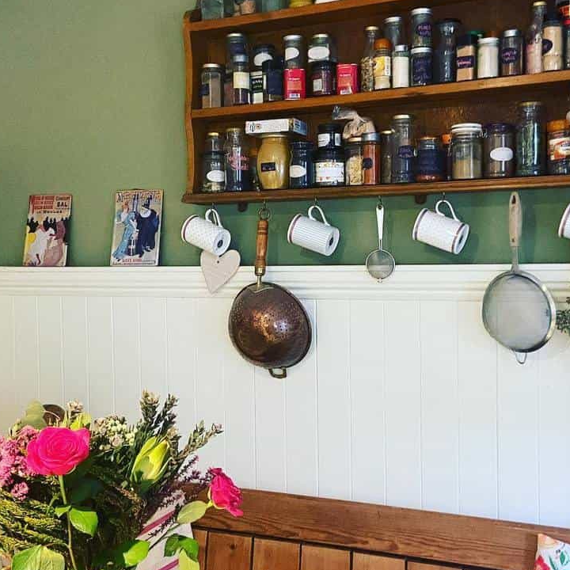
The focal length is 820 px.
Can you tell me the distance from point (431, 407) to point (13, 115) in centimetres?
158

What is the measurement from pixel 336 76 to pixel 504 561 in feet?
4.07

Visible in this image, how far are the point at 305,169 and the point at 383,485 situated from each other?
83 centimetres

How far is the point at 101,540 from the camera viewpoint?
1.15 metres

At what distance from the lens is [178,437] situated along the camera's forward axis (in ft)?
4.12

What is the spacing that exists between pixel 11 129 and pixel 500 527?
186 centimetres

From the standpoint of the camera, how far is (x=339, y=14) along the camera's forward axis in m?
2.04

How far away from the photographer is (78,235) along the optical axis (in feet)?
8.18

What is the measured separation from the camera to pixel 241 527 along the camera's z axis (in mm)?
2169

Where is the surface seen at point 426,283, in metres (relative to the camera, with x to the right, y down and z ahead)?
(0.35, 0.00, 2.03)

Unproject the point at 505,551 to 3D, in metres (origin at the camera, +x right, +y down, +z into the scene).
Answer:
(0.51, 0.62, 1.90)

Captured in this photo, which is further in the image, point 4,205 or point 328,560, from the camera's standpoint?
point 4,205

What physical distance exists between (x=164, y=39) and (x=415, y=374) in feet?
3.91

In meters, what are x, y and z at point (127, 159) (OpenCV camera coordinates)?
(-0.47, -0.37, 2.42)

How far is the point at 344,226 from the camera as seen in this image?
216cm

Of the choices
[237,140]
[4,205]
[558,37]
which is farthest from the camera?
[4,205]

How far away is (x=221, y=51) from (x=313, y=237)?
603 millimetres

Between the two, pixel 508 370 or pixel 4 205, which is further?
pixel 4 205

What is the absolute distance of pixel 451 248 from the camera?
1952 mm

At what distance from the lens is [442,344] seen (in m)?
2.03

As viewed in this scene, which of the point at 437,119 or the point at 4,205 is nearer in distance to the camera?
the point at 437,119

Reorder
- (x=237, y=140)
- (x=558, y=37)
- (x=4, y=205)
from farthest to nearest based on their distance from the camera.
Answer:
(x=4, y=205)
(x=237, y=140)
(x=558, y=37)

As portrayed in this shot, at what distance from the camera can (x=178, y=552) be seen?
1.22m
